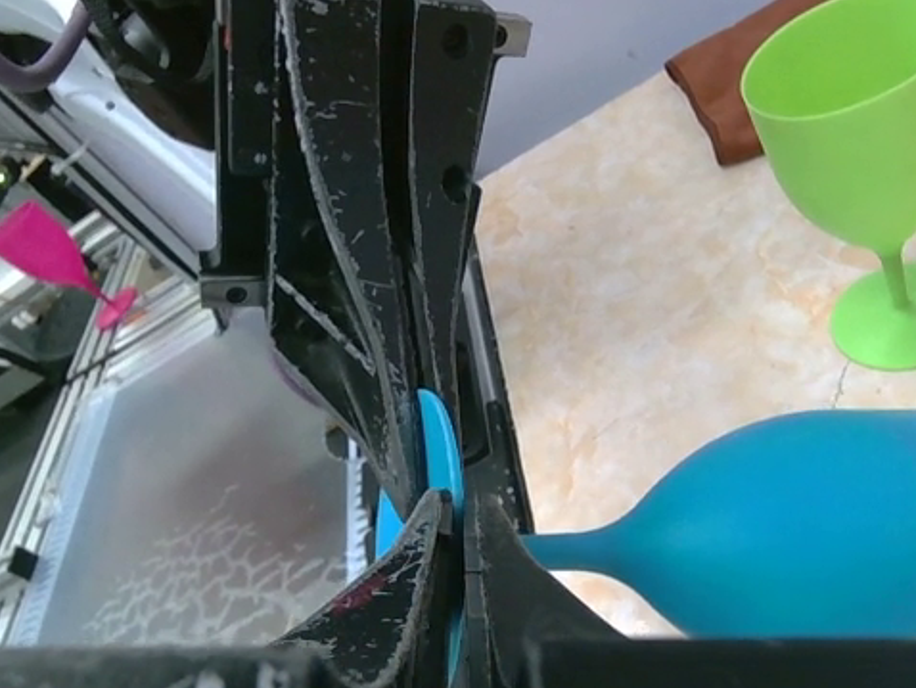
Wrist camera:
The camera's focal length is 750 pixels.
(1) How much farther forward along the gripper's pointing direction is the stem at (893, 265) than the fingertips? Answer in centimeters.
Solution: 20.9
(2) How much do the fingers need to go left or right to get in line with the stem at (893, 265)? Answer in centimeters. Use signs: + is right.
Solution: 20.9
